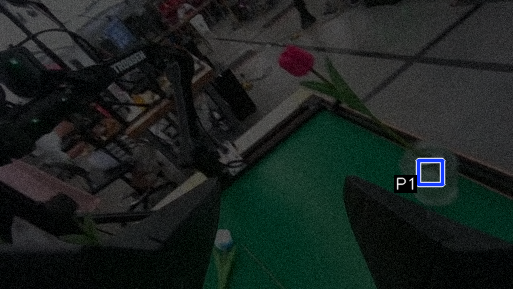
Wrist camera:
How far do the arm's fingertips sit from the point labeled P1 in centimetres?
36.7
